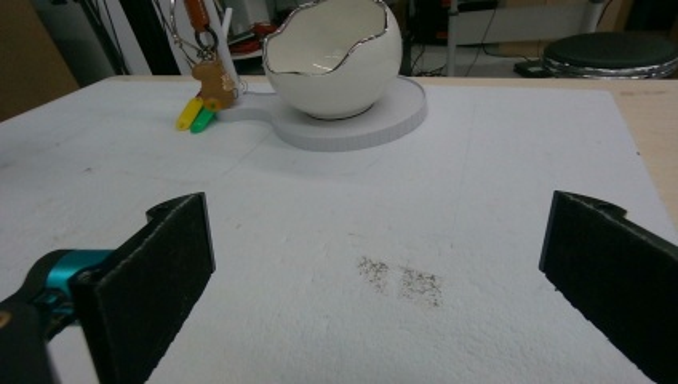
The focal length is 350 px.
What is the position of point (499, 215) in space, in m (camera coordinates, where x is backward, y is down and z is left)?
(-0.230, 0.016, -0.107)

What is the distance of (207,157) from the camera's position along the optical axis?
0.349 m

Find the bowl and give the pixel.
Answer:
[333,61]

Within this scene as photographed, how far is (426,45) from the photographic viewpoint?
104.38 inches

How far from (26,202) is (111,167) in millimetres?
76

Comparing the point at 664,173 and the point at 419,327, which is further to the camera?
the point at 664,173

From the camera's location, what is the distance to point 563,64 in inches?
37.29

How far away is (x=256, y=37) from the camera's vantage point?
9.000 feet

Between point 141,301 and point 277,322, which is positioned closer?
point 141,301

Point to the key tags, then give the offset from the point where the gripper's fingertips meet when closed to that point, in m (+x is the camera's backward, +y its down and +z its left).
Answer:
(194, 116), offset (-0.300, -0.096, 0.180)

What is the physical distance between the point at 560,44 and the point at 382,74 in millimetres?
1017

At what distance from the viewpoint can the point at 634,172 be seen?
246mm

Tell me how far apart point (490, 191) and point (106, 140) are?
17.08 inches

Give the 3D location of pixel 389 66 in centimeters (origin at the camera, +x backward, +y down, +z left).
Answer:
(-31.4, -11.3, -4.6)

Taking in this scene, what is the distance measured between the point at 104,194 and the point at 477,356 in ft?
1.086

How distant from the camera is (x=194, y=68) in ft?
1.244

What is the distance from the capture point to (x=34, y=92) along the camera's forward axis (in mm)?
1592

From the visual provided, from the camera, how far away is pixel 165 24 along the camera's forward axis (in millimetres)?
1347
